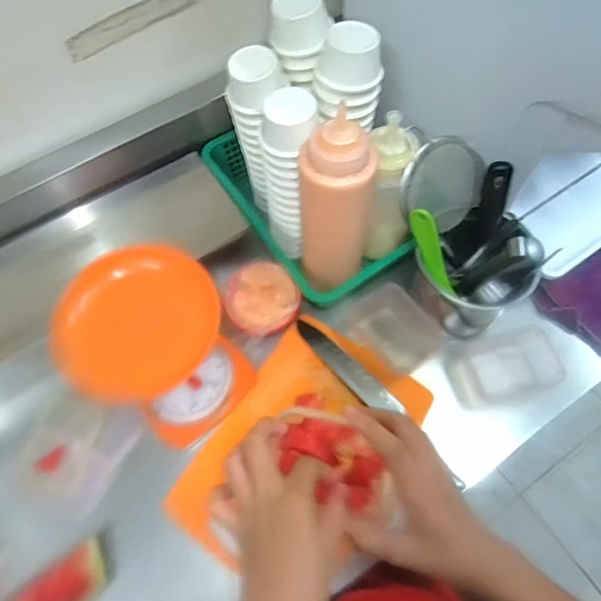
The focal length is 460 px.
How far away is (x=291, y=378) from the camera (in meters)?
0.60

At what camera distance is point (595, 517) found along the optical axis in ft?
4.06

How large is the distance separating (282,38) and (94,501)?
572mm

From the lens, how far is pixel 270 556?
0.30 m

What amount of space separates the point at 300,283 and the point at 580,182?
41.8 centimetres

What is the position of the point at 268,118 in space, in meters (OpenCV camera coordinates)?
(-0.032, -0.184, 0.459)

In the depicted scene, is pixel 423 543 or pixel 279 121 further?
pixel 279 121

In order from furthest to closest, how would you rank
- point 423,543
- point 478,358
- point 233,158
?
point 233,158 > point 478,358 > point 423,543

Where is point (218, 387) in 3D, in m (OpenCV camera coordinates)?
(-0.101, 0.107, 0.558)

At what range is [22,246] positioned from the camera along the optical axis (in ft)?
2.22

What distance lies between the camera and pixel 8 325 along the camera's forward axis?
68.1 centimetres

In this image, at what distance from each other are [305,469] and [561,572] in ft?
3.97

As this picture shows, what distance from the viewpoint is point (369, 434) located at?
321 mm

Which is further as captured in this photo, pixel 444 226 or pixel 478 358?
pixel 478 358

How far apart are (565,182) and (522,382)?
29.1 cm

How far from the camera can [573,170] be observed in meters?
0.65

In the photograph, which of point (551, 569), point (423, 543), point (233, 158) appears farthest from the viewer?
point (551, 569)

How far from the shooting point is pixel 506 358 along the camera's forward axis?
1.918 ft

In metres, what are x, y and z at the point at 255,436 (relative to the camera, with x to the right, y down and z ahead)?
(-0.033, 0.100, 0.335)

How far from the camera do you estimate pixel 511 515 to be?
4.124ft

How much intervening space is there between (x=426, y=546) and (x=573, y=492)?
1.21m

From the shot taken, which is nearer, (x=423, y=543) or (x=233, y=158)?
(x=423, y=543)

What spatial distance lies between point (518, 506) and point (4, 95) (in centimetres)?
145.7
